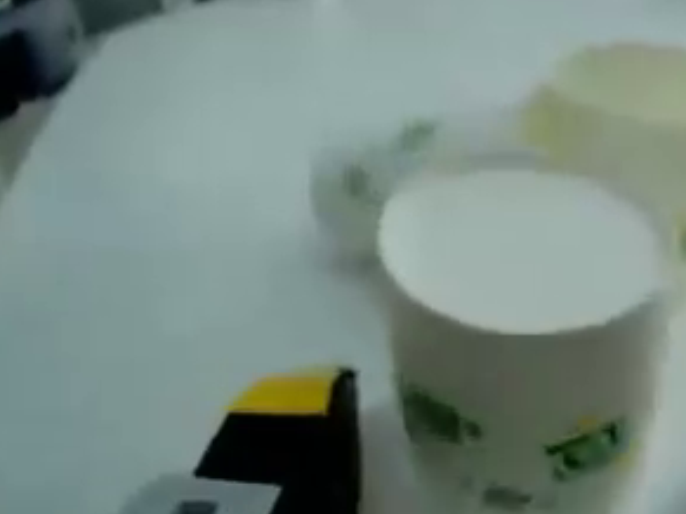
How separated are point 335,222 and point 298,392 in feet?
0.34

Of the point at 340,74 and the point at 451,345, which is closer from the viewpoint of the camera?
the point at 451,345

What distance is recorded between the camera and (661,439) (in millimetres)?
122

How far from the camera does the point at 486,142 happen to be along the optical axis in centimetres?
15.0

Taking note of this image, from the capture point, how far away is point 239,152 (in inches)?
12.45

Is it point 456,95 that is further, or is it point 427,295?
point 456,95

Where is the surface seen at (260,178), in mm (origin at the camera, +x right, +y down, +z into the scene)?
(-49, -42, 285)

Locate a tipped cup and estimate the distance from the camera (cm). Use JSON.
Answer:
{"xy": [366, 182], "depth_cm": 18.3}

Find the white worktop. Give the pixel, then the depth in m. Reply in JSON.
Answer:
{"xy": [168, 265], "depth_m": 0.238}

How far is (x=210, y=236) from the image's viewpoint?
24.9 cm

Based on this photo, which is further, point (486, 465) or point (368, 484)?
point (368, 484)

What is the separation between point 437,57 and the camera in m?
0.40

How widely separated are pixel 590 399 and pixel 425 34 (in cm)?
45.9

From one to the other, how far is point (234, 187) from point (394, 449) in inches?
7.16

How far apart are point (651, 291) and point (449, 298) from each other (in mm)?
31

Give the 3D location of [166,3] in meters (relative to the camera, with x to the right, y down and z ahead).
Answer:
(-0.773, -0.888, 1.713)

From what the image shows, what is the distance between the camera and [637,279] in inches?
2.69

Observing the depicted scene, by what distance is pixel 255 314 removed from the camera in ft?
0.67

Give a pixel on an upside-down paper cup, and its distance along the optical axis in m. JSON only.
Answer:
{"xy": [522, 347], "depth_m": 0.068}

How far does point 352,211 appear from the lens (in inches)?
7.62
